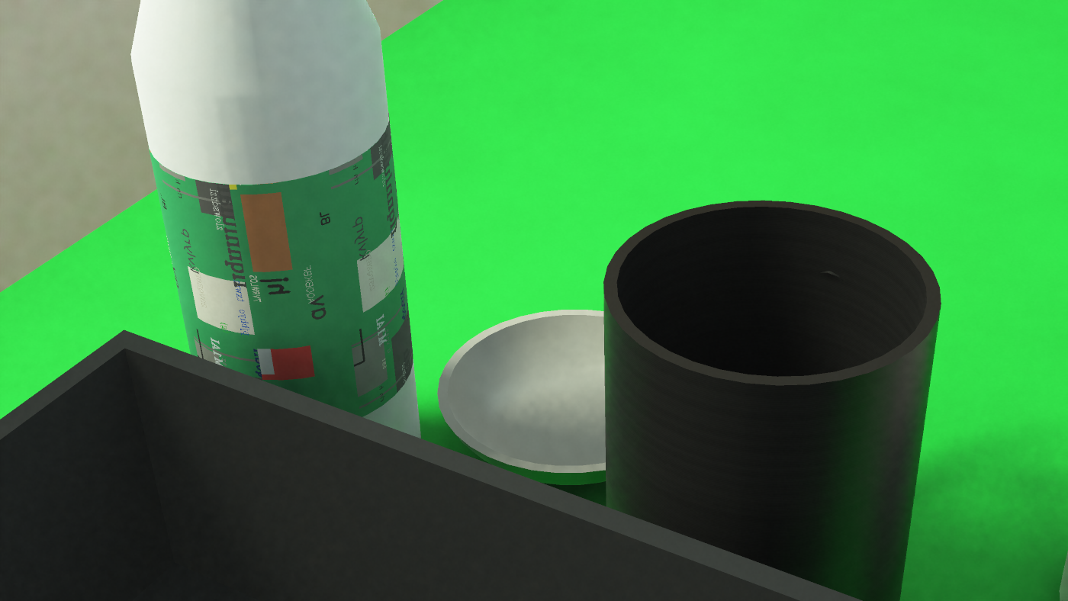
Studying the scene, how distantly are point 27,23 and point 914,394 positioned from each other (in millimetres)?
596

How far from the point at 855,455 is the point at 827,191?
0.264m

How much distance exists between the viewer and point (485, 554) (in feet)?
1.100

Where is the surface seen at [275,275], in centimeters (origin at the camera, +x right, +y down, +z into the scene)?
(-6.3, -0.6, 36.7)

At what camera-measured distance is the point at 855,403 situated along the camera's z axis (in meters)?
0.310

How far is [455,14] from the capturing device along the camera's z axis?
71.8 cm

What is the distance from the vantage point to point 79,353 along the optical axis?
1.633 ft

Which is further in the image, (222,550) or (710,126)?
(710,126)

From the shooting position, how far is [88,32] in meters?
0.820

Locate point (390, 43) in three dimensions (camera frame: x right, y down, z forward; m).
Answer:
(-0.066, -0.118, 0.694)

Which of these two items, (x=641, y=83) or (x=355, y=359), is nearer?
(x=355, y=359)

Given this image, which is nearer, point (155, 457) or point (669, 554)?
point (669, 554)

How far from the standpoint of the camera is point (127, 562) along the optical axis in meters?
0.392

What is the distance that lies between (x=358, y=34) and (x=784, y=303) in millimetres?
124

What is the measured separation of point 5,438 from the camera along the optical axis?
1.123 feet

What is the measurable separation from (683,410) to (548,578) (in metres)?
0.048

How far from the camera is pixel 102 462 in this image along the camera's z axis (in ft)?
1.225
